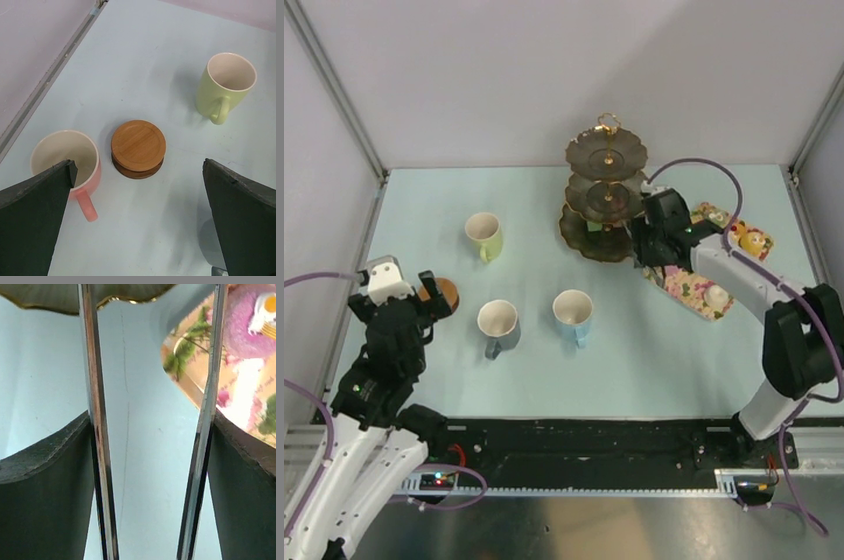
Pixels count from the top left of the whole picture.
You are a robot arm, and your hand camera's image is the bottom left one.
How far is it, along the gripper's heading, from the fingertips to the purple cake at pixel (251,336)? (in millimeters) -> 74
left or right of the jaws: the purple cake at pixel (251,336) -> right
